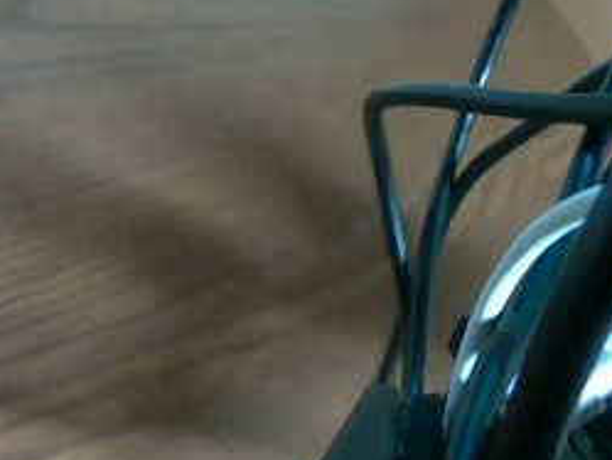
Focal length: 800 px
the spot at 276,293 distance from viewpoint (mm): 502
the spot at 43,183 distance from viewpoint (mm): 451
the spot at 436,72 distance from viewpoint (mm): 726
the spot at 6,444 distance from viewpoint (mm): 382
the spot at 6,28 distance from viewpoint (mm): 485
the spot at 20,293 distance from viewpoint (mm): 417
